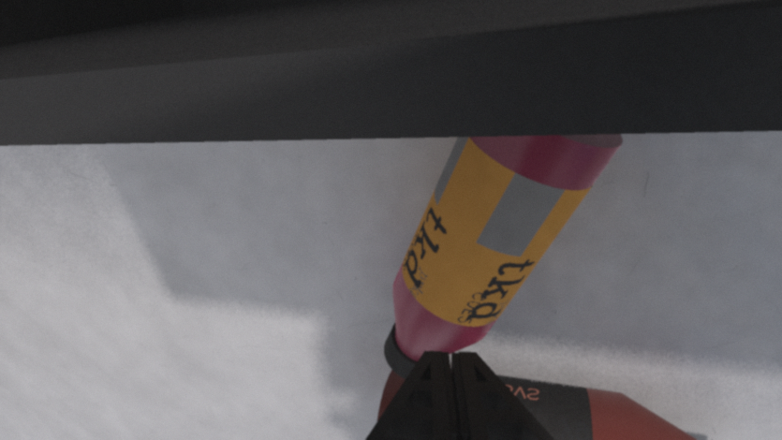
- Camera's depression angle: 54°
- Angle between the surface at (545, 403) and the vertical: 4°
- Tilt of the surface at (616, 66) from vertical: 90°
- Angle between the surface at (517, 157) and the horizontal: 14°
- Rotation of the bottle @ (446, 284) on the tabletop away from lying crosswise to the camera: 72°
